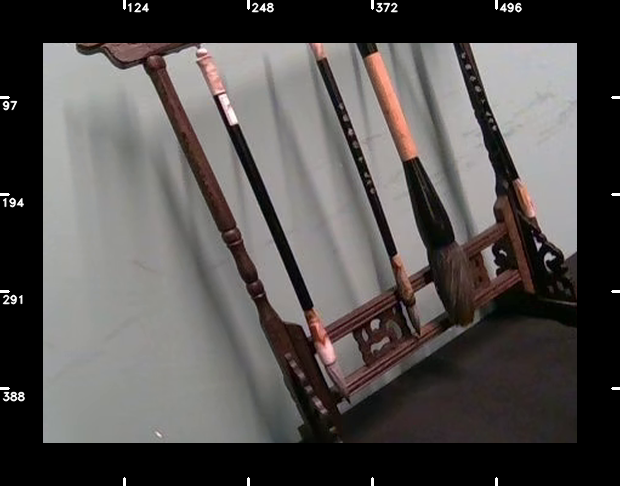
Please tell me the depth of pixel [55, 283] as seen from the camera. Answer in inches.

13.3

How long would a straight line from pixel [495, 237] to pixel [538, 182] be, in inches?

5.2

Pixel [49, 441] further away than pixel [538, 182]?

No

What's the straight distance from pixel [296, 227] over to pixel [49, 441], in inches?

9.9

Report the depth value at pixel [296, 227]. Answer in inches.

15.4

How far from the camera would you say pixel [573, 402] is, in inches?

12.9

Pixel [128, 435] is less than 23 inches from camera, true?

Yes

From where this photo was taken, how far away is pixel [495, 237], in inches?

15.0

